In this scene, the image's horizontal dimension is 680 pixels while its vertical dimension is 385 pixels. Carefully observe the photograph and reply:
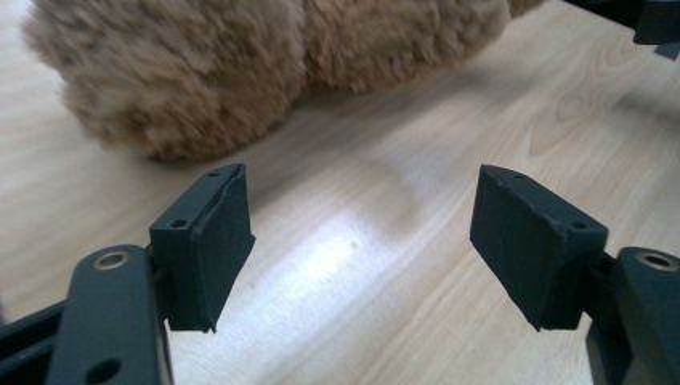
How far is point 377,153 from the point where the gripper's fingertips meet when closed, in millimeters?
128

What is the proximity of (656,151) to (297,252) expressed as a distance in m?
0.278

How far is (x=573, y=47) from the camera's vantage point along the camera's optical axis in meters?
0.350

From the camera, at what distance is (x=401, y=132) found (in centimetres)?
24.7

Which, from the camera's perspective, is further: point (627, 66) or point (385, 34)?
point (627, 66)

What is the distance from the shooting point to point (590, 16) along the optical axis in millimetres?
399

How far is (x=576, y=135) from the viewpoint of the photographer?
0.263 metres

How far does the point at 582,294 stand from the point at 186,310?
0.085 m

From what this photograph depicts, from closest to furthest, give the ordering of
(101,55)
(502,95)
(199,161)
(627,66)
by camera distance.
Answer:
1. (101,55)
2. (199,161)
3. (502,95)
4. (627,66)

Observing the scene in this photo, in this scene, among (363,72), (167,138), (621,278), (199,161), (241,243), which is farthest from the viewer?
(363,72)

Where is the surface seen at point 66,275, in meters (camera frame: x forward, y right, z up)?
(0.162, -0.129, -0.039)

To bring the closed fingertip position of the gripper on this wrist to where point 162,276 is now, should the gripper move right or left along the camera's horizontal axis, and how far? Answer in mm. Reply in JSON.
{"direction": "left", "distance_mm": 41}

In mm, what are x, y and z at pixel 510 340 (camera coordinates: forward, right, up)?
(163, 80, -70)

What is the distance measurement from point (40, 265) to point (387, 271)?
167mm

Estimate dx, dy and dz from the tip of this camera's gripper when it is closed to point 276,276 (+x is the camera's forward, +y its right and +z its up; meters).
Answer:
(0.065, -0.036, -0.046)

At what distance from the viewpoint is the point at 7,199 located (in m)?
0.183

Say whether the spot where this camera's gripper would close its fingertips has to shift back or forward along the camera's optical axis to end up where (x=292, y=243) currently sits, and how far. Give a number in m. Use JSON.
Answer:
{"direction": "forward", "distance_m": 0.077}

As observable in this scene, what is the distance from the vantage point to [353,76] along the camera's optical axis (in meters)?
0.239

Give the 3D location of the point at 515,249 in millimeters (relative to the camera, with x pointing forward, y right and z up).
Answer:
(86, 43, -14)

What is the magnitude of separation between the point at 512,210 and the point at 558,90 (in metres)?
0.273

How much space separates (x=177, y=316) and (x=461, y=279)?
0.144 metres

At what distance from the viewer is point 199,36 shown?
0.523 feet

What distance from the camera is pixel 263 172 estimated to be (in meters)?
0.212

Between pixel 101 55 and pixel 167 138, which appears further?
pixel 167 138

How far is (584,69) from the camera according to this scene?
32.4cm

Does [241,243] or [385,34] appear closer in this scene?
[241,243]

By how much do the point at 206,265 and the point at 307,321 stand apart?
0.095m
